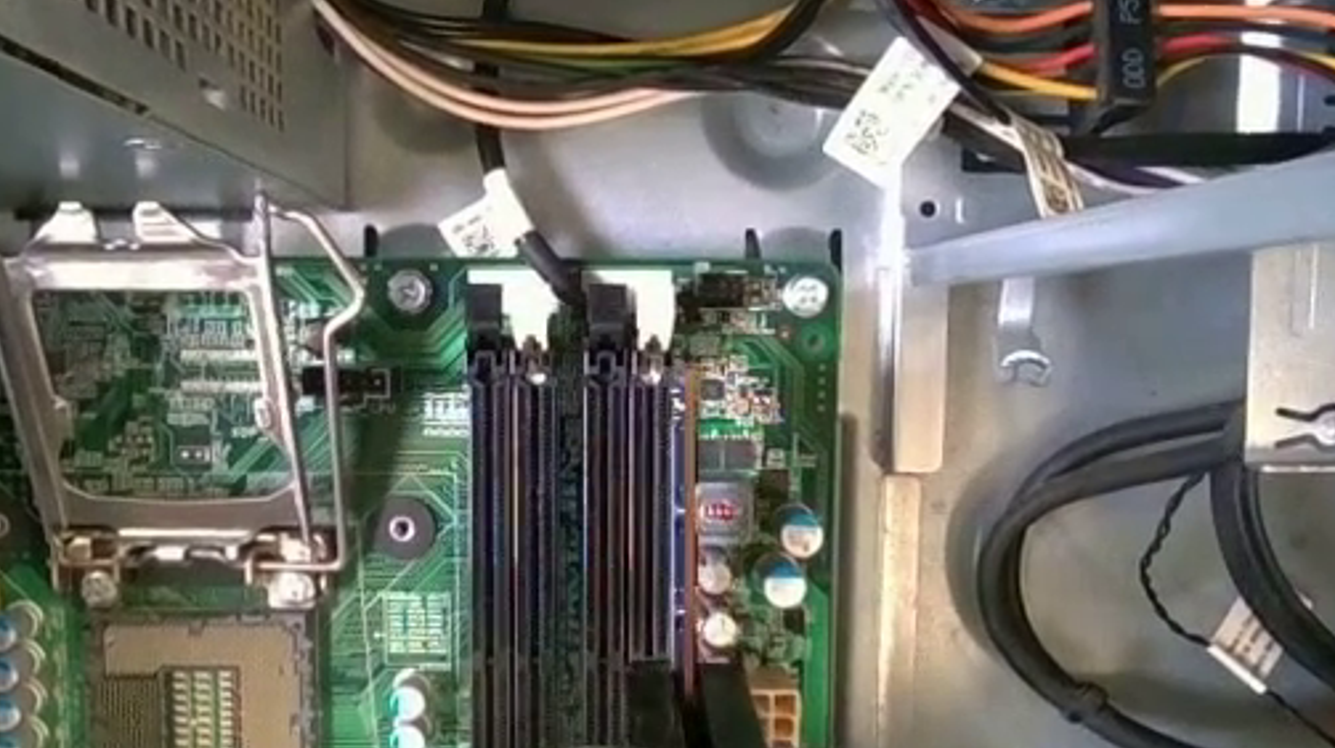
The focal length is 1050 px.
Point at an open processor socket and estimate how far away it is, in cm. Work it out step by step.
Pixel: (189, 720)
Edges: (90, 727), (310, 722)
Apparent size = sqrt((310 - 90)**2 + (727 - 722)**2) = 220 px
Real size ~ 4.0 cm
Distance = focal length * real size / apparent size = 1050 * 4.0 / 220 = 19.1 cm
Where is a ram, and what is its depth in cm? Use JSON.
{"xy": [688, 531], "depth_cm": 19.0}
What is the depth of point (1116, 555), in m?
0.214
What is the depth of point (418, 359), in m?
0.191
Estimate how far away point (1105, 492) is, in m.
0.201
